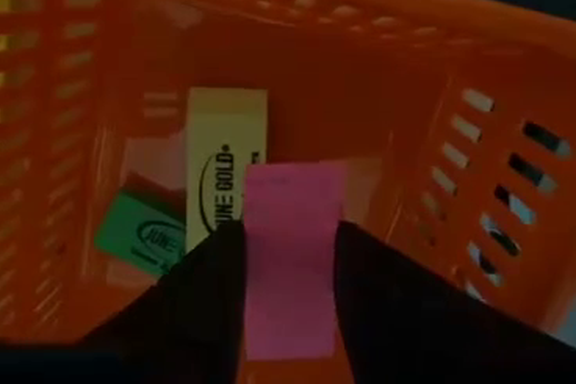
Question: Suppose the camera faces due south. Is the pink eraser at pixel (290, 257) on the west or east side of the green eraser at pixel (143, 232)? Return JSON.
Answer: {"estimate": "west"}

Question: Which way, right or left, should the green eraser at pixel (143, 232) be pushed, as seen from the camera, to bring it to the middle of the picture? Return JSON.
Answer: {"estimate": "right"}

